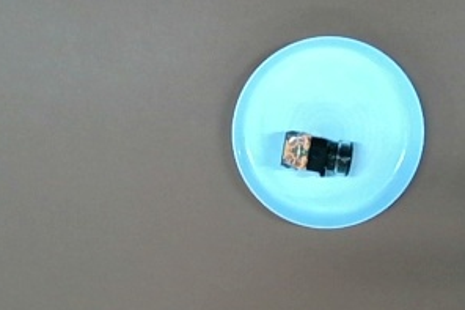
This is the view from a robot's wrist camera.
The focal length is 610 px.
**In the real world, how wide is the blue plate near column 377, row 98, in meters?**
Roughly 0.188 m.

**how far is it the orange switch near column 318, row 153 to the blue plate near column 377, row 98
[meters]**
Roughly 0.084 m.

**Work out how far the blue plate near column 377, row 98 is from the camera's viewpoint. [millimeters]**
Roughly 598 mm.

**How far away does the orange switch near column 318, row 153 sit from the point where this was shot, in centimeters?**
Roughly 57.8 cm.

